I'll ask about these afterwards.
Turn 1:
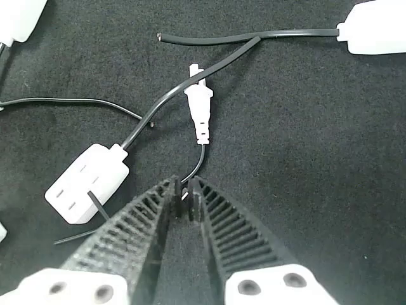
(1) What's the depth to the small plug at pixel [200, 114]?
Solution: 19.0 centimetres
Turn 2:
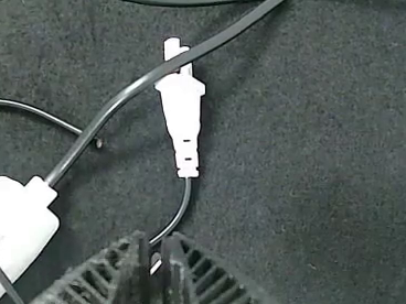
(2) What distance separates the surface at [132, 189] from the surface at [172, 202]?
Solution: 1.7 centimetres
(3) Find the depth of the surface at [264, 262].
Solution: 18.5 centimetres
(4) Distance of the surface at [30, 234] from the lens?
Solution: 18.1 centimetres
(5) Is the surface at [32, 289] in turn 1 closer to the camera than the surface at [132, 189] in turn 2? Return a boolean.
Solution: True
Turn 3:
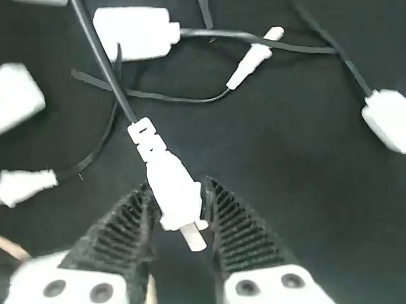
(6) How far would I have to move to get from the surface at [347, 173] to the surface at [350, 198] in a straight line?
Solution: 2.7 centimetres
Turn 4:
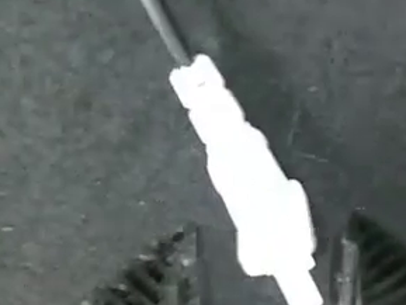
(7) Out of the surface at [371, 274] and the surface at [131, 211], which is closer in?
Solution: The surface at [371, 274]
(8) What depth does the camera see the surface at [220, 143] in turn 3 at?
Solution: 24.3 centimetres
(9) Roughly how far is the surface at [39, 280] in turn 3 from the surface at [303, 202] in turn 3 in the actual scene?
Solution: 23.8 centimetres
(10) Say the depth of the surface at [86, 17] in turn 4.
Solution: 12.3 centimetres
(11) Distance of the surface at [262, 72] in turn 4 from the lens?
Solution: 12.3 centimetres
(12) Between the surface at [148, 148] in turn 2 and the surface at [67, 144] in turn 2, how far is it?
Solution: 3.4 centimetres
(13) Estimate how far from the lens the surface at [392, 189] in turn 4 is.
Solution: 13.1 centimetres
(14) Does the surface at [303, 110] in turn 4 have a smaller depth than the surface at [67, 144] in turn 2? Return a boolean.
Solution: True
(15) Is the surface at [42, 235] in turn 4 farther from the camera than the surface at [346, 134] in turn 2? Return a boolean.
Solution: False
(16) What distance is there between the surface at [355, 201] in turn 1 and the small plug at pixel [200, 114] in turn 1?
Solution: 11.1 centimetres
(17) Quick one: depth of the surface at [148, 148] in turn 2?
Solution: 20.2 centimetres
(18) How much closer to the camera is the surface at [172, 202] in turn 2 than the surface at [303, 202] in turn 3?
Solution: 7.3 centimetres
